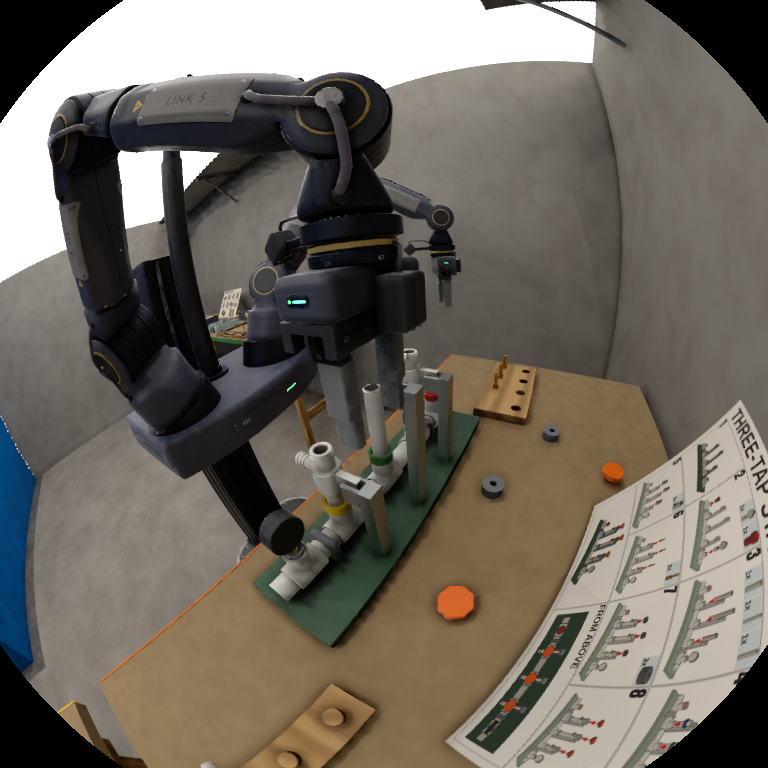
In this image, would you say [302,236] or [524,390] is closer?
[302,236]

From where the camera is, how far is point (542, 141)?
825mm

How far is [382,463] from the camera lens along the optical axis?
1.357 feet

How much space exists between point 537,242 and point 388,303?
1374mm

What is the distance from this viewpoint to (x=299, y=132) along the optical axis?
0.107m

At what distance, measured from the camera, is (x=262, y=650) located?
0.219 meters

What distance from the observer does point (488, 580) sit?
0.979 ft

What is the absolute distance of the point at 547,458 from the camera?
485 mm

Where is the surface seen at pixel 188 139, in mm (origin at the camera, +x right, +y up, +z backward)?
(-141, 176, -109)

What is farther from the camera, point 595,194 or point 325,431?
point 325,431

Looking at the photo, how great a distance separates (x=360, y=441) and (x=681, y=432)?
2.318 ft

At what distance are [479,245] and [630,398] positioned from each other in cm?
105.0

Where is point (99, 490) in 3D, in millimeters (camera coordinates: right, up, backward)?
(-2446, -915, -1376)

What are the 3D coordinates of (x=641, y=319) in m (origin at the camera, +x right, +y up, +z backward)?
(0.936, 0.235, -0.692)

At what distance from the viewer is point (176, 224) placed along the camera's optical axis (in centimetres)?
40.6

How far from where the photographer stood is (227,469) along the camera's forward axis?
0.728 meters

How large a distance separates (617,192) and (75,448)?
209.87 inches

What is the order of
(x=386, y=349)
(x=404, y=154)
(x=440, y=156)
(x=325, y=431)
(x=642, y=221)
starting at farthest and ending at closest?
(x=325, y=431) > (x=404, y=154) > (x=440, y=156) > (x=642, y=221) > (x=386, y=349)

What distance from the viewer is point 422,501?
426 millimetres

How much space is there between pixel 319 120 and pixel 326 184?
41 mm

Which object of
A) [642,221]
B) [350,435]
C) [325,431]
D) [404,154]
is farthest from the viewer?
[325,431]

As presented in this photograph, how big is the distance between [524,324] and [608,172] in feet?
3.133

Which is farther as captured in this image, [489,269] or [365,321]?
[489,269]
